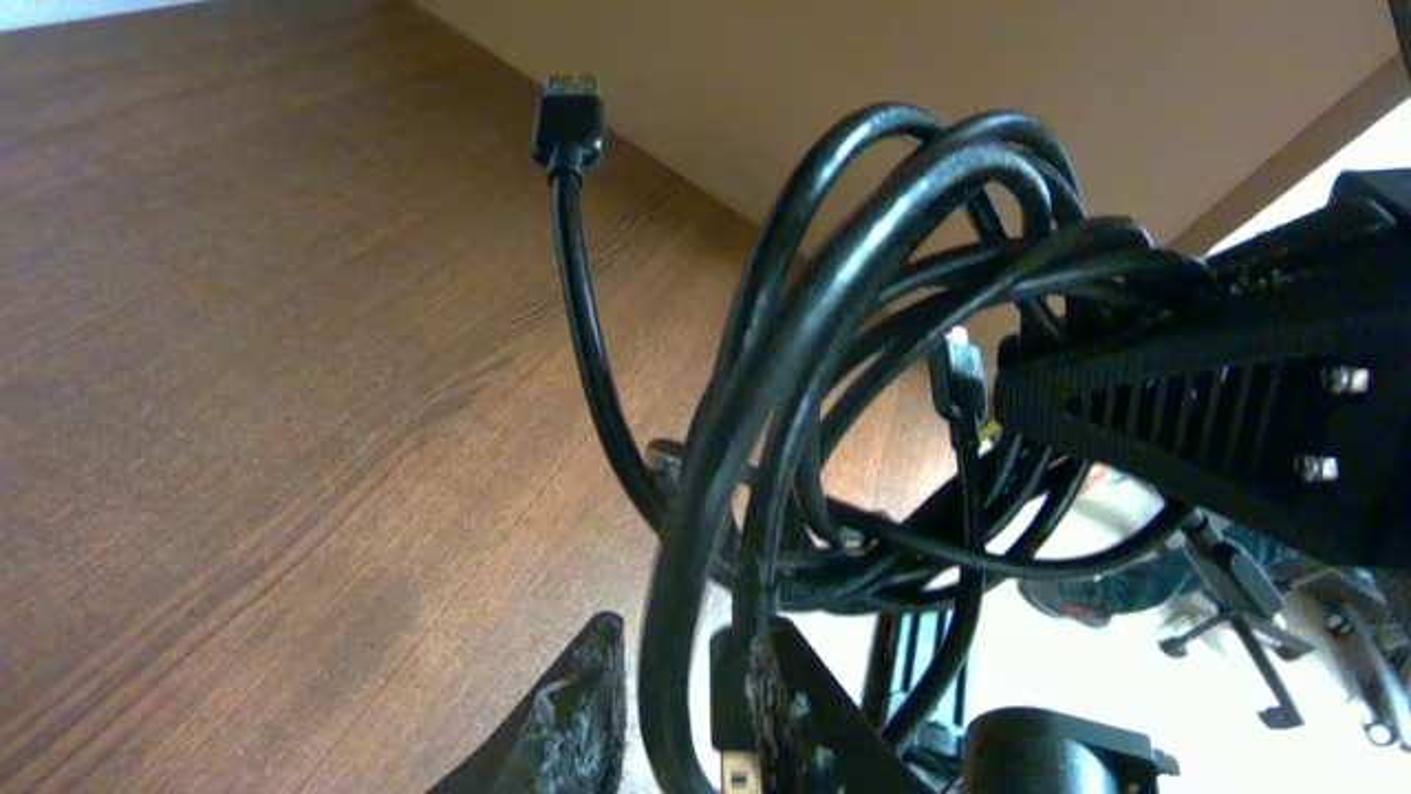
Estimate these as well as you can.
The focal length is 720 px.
### From the camera, how far is the plug @ [569, 122]? Report lengths in cm. No need to be exact. Use a full sentence.
Relative to the camera, the plug @ [569, 122] sits at a depth of 16 centimeters.

